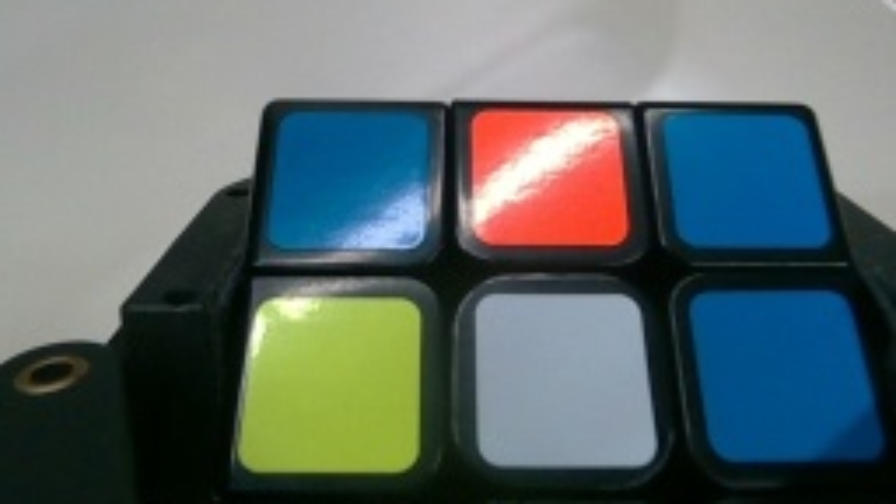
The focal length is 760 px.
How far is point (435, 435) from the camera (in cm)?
6.9
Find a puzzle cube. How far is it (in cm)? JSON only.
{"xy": [547, 341], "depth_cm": 7.3}
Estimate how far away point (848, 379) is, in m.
0.07
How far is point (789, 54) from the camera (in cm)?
22.9
